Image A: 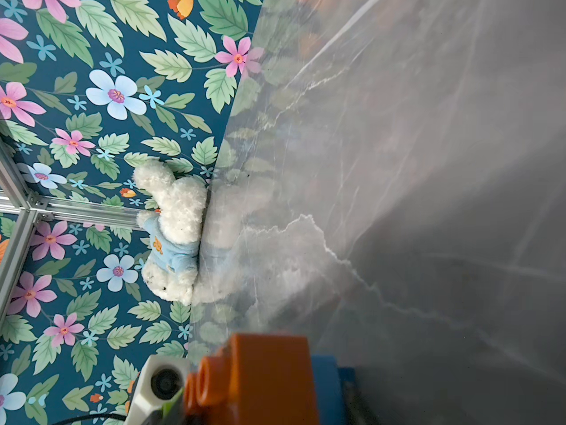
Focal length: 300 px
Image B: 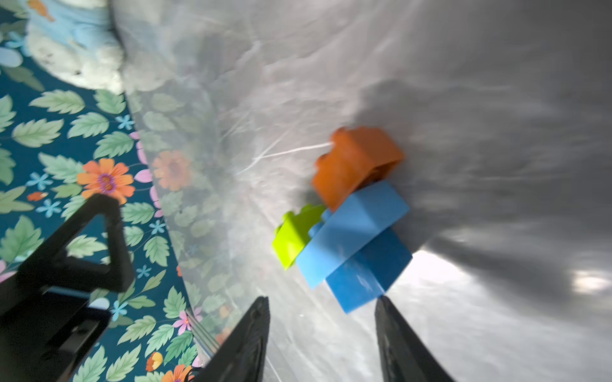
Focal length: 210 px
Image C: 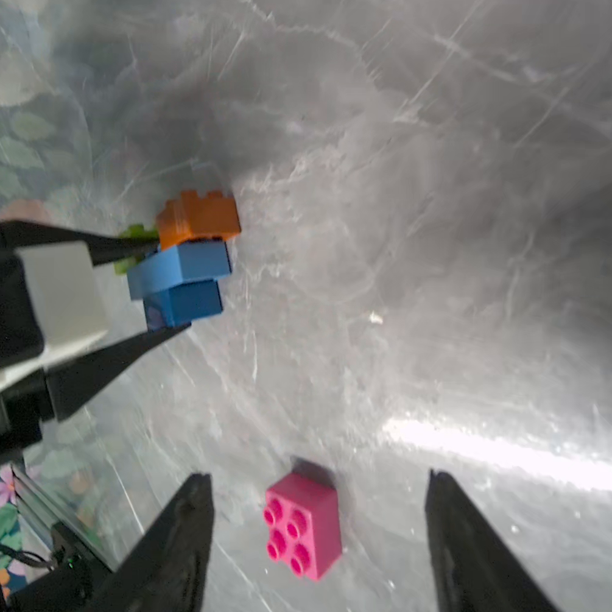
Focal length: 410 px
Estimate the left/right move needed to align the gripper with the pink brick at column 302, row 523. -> The left/right gap between the gripper fingers and the pink brick at column 302, row 523 measures 0.4 cm left.
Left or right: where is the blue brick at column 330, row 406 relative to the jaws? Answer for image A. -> With the gripper as reference, the blue brick at column 330, row 406 sits to the right.
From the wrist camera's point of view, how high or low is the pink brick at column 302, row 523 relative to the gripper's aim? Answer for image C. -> The vertical component of the pink brick at column 302, row 523's offset from the gripper axis, in the wrist image, is 9.6 cm down.
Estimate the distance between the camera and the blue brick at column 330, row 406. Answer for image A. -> The estimated depth of the blue brick at column 330, row 406 from the camera is 8.5 cm.
